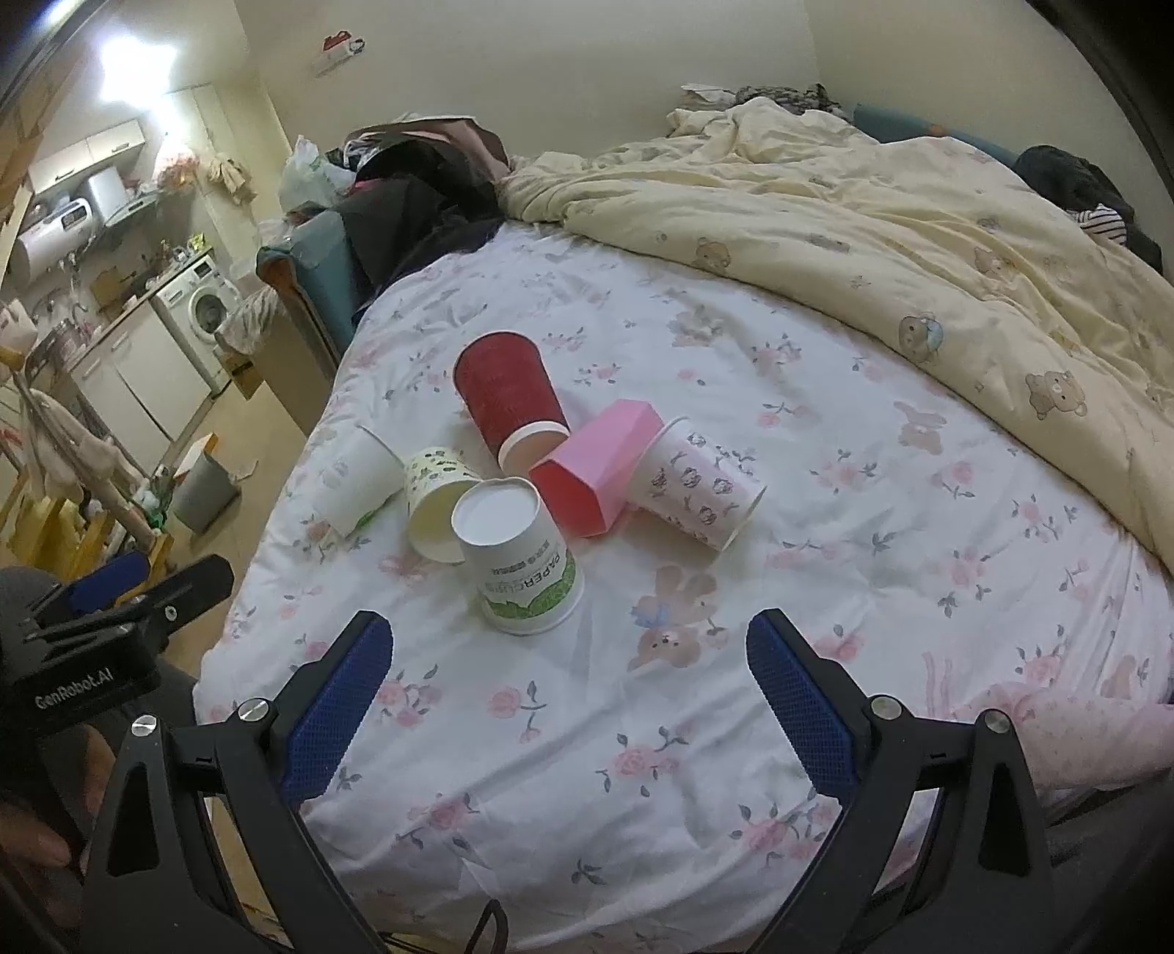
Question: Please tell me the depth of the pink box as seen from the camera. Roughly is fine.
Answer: 28 centimeters

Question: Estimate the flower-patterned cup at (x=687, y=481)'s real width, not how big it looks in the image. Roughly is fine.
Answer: 7 centimeters

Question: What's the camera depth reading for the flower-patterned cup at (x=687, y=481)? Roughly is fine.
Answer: 26 centimeters

